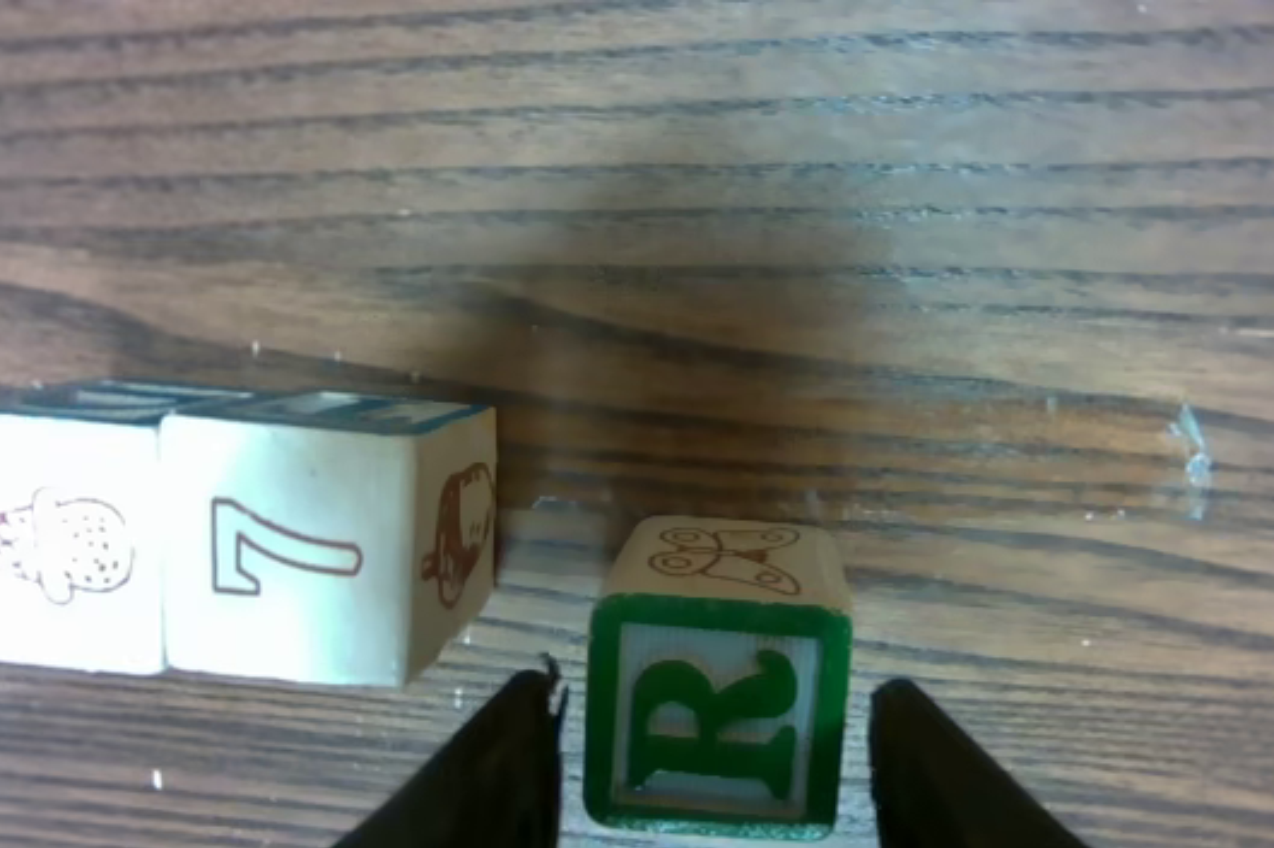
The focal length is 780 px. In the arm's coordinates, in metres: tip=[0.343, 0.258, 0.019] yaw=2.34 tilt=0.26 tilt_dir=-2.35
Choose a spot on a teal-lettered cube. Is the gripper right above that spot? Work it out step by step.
Teal-lettered cube: at (723, 627)
Spot straight below the gripper: (733, 717)
Offset right in the image ≈ 0.000 m
Offset up in the image ≈ 0.017 m
Image right, in the arm's axes = (cos(yaw), sin(yaw)) = (cos(2.34), sin(2.34)) = (-0.696, 0.718)
Image up, in the arm's axes = (-sin(yaw), cos(yaw)) = (-0.718, -0.696)
Move = offset right × image right + offset up × image up = 0.000 × (-0.696, 0.718) + 0.017 × (-0.718, -0.696) = (-0.012, -0.012) m
New position = tip + move = (0.343, 0.258) + (-0.012, -0.012) = (0.331, 0.246) m
Length of the move = √((-0.012)² + (-0.012)²) = 0.017 m
Lined up (within 0.02 m)? 0.017 < 0.02, so yes
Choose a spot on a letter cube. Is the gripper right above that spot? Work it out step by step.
Letter cube: at (333, 485)
Spot straight below the gripper: (733, 717)
Offset right in the image ≈ -0.044 m
Offset up in the image ≈ 0.029 m
Image right, in the arm's axes = (cos(yaw), sin(yaw)) = (cos(2.34), sin(2.34)) = (-0.696, 0.718)
Image up, in the arm's axes = (-sin(yaw), cos(yaw)) = (-0.718, -0.696)
Move = offset right × image right + offset up × image up = -0.044 × (-0.696, 0.718) + 0.029 × (-0.718, -0.696) = (0.010, -0.052) m
New position = tip + move = (0.343, 0.258) + (0.010, -0.052) = (0.353, 0.206) m
Length of the move = √(0.010² + (-0.052)²) = 0.053 m
Lined up (within 0.02 m)? 0.053 ≥ 0.02, so no
